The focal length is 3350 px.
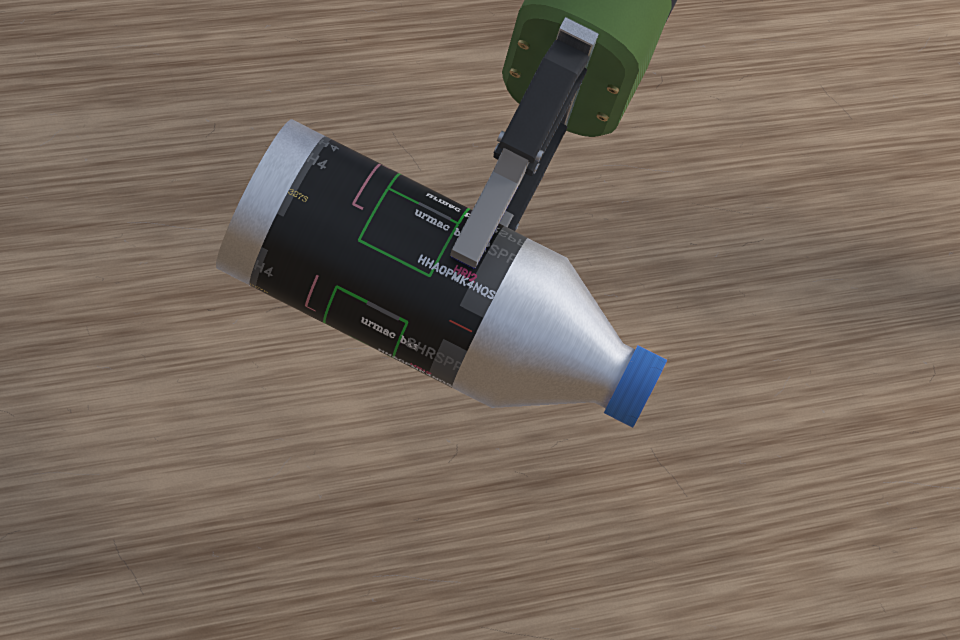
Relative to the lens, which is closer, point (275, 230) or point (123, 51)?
point (275, 230)

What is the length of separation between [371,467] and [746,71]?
0.44m

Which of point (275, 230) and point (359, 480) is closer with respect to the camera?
point (275, 230)

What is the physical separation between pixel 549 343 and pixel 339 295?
0.274 ft

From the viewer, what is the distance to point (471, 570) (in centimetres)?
139.4

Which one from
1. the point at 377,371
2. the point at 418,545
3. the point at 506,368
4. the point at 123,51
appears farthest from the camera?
the point at 123,51

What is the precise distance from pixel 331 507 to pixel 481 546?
0.07 metres

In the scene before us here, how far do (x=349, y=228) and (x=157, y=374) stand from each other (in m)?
0.20

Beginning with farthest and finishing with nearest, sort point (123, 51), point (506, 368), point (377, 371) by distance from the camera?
1. point (123, 51)
2. point (377, 371)
3. point (506, 368)

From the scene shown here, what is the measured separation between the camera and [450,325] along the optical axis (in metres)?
1.29

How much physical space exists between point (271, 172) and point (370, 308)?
65mm

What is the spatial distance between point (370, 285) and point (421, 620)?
153 mm

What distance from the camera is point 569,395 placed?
1.31 m

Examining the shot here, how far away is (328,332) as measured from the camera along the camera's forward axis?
1.51 m

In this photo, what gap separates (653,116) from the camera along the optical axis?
172.8 centimetres

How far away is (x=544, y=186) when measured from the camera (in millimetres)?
1652

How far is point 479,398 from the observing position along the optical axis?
1.31 metres

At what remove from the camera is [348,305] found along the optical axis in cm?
129.9

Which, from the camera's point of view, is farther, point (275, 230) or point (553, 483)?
point (553, 483)

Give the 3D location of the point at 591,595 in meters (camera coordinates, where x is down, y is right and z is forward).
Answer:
(0.115, 0.046, 1.396)

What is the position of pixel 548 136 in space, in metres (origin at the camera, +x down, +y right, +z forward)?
(-0.071, 0.027, 1.298)

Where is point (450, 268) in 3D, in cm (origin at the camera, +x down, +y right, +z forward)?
(-2.0, -1.1, 129.0)

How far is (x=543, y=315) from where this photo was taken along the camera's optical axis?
129.0 centimetres
